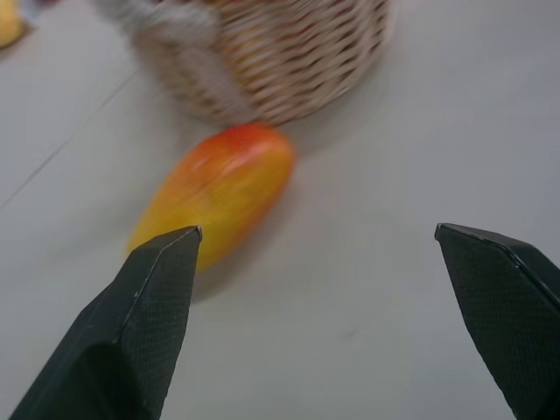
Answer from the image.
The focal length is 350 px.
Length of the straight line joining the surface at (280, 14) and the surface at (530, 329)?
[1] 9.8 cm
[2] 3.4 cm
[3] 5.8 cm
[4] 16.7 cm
4
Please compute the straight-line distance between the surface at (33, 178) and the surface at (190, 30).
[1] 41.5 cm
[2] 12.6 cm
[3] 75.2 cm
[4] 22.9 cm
4
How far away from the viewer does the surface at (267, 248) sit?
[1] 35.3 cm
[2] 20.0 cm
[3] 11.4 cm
2
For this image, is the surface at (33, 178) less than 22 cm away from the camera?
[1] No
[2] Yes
1
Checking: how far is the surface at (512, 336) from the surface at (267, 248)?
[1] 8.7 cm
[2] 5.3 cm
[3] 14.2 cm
3
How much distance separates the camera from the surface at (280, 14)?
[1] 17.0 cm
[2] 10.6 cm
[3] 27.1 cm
1
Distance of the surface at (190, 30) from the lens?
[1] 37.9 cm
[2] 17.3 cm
2
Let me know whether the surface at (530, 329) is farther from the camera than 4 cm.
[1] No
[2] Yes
2
